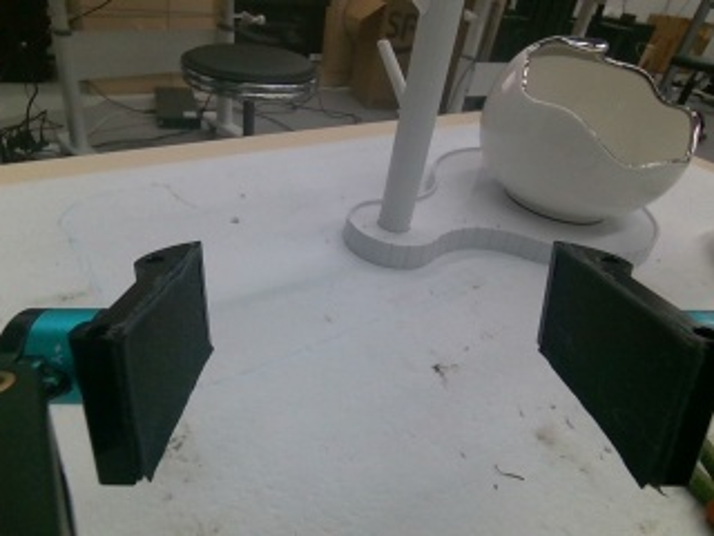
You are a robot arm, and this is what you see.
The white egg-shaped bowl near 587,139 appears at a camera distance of 27.9 cm.
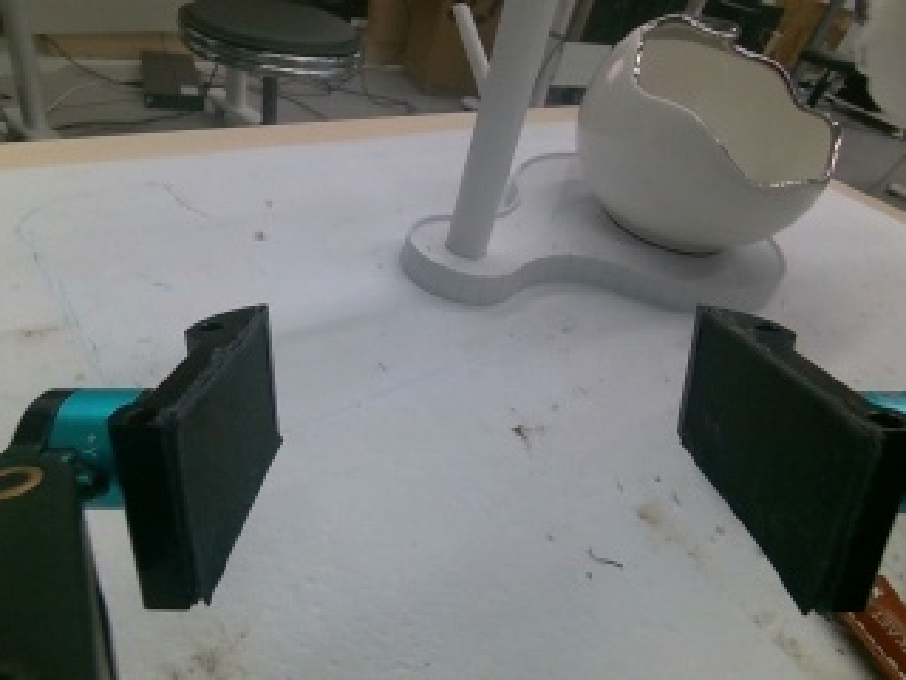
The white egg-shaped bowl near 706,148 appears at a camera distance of 28.3 cm.
